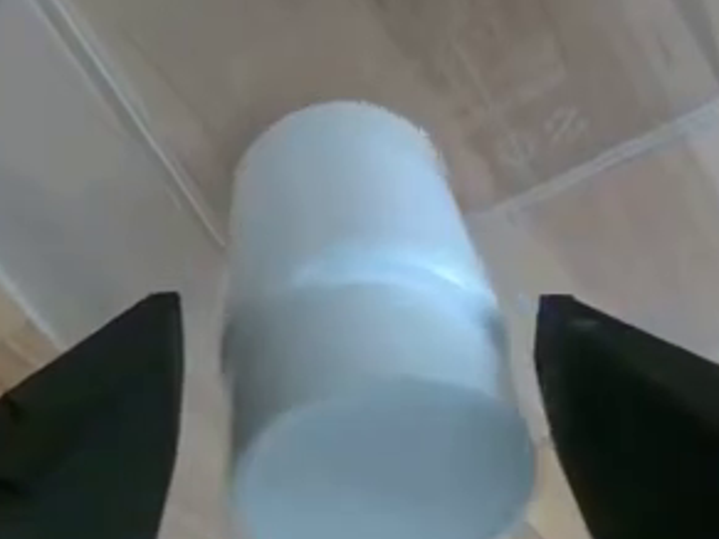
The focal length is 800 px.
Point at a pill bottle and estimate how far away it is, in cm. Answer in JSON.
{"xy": [371, 347], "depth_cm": 8.9}
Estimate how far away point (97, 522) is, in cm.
7.1
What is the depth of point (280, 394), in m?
0.089
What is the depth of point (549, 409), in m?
0.099
